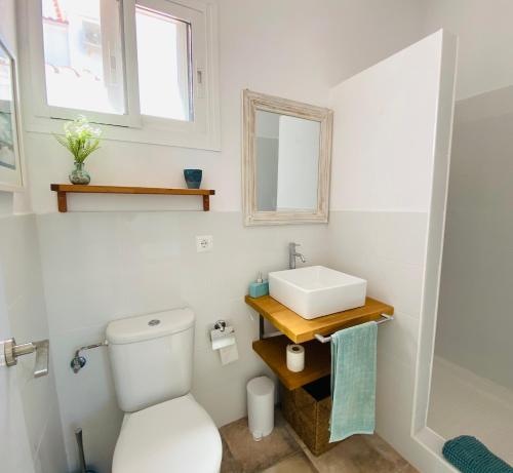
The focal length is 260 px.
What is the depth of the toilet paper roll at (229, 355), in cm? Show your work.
Edges: (219, 357), (238, 351)
Physical size: about 10.8 cm
Size in pixels = sqrt((238 - 219)^2 + (357 - 351)^2) = 20 px
Distance from the camera = focal length * physical size / size in pixels = 260 * 10.8 / 20 = 140.4 cm
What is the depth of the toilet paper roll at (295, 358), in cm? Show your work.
Edges: (295, 344), (295, 372)
Physical size: about 14.3 cm
Size in pixels = 372 - 344 = 28 px
Distance from the camera = focal length * physical size / size in pixels = 260 * 14.3 / 28 = 132.8 cm
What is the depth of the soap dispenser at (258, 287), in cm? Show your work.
Edges: (259, 274), (259, 297)
Physical size: about 13.0 cm
Size in pixels = 297 - 274 = 23 px
Distance from the camera = focal length * physical size / size in pixels = 260 * 13.0 / 23 = 147.0 cm
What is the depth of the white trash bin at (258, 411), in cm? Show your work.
Edges: (260, 375), (260, 439)
Physical size: about 36.9 cm
Size in pixels = 439 - 375 = 64 px
Distance from the camera = focal length * physical size / size in pixels = 260 * 36.9 / 64 = 149.9 cm
